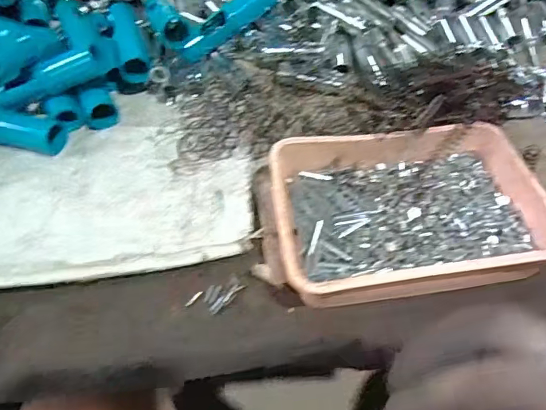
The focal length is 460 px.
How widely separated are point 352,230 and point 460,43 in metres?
0.304

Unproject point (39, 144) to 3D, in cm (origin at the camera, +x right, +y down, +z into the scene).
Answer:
(-21.5, -5.7, 43.2)

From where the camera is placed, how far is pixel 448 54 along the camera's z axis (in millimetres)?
502

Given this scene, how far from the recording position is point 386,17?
540 millimetres

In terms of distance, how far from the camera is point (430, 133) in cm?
38.8

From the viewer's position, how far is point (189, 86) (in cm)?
47.4

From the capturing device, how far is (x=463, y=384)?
0.170 m

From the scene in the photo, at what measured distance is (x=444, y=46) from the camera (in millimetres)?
516

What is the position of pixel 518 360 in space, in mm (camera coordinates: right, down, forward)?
(91, 58, 168)

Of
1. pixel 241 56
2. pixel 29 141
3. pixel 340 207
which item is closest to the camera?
pixel 340 207

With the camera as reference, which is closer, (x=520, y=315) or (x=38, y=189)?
(x=520, y=315)

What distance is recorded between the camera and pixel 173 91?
0.475 m

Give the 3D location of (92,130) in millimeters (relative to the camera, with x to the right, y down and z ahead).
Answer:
(-178, -73, 459)

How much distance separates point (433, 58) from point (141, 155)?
0.328 m

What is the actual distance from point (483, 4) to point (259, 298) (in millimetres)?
467

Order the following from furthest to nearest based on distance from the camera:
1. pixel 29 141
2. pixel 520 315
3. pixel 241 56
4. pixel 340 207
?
pixel 241 56, pixel 29 141, pixel 340 207, pixel 520 315

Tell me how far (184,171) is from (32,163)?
143 millimetres

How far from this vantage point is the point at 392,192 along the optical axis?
0.382 m

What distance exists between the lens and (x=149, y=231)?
369mm

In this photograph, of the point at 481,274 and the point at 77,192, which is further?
the point at 77,192

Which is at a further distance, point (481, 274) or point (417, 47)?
point (417, 47)

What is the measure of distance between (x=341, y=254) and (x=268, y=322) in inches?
2.85

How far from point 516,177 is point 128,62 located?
1.207ft
